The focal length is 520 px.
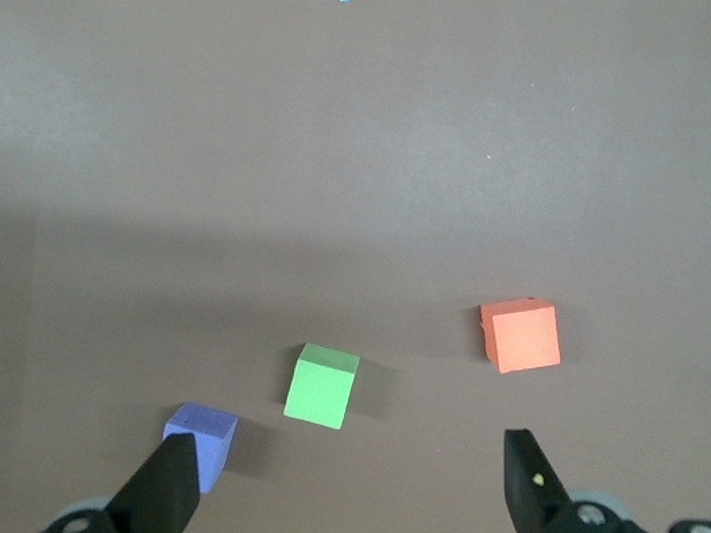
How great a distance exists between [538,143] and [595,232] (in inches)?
4.47

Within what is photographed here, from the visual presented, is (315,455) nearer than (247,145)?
No

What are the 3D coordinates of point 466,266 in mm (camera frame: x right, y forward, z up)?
(119, 556, 0)

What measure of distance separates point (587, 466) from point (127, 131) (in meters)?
0.62

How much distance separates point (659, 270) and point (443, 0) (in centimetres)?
36.7

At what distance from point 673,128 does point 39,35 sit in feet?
2.19

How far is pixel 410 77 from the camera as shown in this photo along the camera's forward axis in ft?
1.75

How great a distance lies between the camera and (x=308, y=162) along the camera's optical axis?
550 mm

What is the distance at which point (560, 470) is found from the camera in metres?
0.58

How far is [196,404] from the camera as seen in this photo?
59.1 centimetres

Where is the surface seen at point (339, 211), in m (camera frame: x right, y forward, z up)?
(-0.017, 0.555, 0.059)

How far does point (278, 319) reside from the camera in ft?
1.88

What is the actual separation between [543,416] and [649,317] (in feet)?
0.52

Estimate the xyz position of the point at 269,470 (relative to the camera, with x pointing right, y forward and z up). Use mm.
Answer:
(-96, 599, -228)

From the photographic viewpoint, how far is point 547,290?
1.820 feet

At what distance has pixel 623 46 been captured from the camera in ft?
1.69

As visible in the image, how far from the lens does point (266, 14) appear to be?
1.743 feet

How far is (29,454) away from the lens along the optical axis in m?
0.61

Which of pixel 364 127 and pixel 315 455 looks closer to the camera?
pixel 364 127

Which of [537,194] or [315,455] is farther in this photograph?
[315,455]

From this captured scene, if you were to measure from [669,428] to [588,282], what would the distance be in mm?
193
